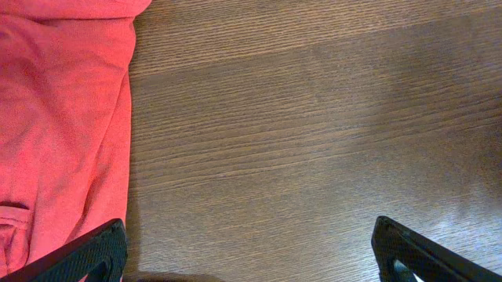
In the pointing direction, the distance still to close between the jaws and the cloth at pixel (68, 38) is 14 cm.
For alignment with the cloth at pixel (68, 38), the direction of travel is left.
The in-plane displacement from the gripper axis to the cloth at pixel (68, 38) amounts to 15 cm to the left and 6 cm up.
